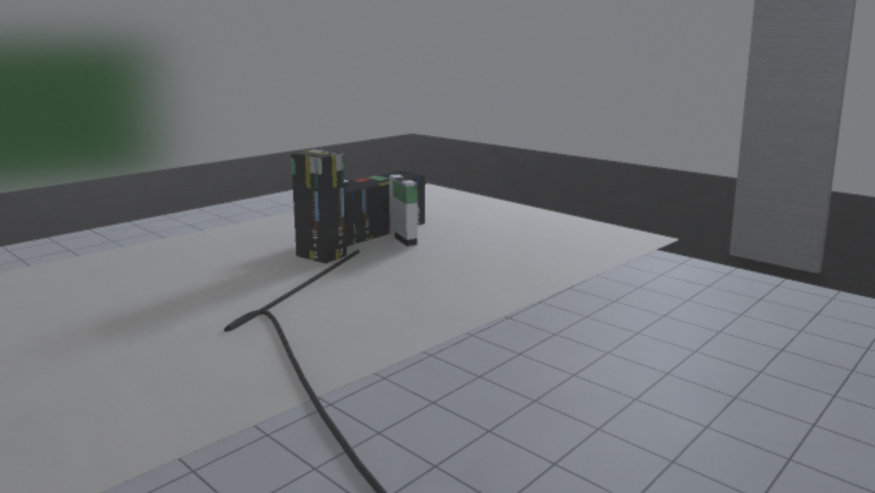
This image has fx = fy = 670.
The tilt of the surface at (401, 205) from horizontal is 90 deg.
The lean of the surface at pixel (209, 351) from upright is 90 deg.
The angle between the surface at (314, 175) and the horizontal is 90 deg.
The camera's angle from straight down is 72 deg.
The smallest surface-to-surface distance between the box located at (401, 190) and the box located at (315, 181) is 0.05 m.
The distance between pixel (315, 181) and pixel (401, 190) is 0.08 m.
